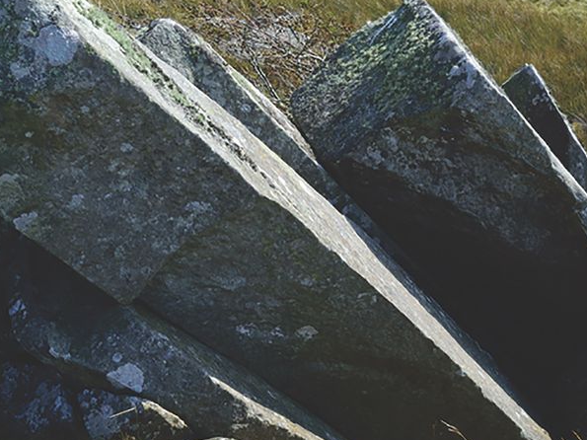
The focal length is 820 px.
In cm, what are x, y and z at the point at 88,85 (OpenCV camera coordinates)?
(-106, -70, 451)

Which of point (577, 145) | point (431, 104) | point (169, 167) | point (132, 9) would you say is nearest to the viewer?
point (169, 167)

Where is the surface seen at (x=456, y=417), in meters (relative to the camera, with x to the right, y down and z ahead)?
(1.09, 1.33, 5.41)

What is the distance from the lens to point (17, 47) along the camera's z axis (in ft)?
14.8

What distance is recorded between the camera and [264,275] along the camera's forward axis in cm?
504

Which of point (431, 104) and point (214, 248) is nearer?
point (214, 248)

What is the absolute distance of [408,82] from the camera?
6070 mm

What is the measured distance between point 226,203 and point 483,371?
2.27 metres

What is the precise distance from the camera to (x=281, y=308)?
514 centimetres

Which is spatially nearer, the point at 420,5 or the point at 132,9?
the point at 420,5

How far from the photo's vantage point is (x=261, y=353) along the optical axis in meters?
5.28

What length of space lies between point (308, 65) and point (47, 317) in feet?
30.1

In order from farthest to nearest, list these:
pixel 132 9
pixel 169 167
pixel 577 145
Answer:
pixel 132 9, pixel 577 145, pixel 169 167

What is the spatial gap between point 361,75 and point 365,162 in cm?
85

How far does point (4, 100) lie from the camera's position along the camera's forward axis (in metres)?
4.52

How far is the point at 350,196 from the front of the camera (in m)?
6.49

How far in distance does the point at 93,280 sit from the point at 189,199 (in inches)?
27.8

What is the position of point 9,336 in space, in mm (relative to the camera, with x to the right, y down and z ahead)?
(-1698, 710, 5205)

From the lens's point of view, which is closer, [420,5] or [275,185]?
[275,185]

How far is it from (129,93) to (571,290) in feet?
11.8

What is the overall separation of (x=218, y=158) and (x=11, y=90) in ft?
3.62

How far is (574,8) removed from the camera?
21.9m

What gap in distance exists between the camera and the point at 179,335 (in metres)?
5.01
